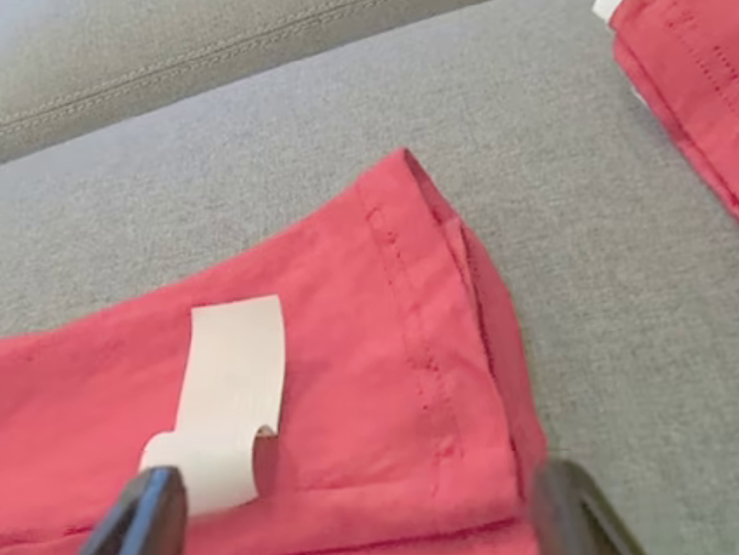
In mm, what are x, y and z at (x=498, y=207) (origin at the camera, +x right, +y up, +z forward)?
(36, 19, 248)

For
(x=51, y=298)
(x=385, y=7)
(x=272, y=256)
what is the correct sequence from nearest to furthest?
(x=272, y=256)
(x=51, y=298)
(x=385, y=7)

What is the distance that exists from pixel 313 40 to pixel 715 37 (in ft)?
1.06

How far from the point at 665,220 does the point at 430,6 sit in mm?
332

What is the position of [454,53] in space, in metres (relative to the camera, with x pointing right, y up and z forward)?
(0.032, 0.084, 0.345)

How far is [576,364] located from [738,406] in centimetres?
3.6

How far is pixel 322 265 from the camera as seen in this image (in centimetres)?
22.2

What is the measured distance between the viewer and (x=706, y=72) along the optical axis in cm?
24.3

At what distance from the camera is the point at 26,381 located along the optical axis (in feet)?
0.72

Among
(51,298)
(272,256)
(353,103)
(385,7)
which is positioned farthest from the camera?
(385,7)

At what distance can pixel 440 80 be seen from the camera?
0.32m

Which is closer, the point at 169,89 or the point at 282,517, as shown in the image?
the point at 282,517

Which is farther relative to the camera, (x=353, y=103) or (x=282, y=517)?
(x=353, y=103)

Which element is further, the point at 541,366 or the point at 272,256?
the point at 272,256

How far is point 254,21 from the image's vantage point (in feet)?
1.76

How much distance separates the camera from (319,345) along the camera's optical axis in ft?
0.66

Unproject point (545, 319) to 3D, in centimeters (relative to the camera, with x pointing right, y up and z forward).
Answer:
(4.3, -1.0, 21.1)

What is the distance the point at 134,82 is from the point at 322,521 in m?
0.44

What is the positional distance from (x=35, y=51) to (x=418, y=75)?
13.82 inches

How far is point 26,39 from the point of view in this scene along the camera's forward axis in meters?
0.60

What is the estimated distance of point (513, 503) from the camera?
0.517 feet

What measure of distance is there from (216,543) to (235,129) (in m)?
0.21

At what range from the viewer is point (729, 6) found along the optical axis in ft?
0.82
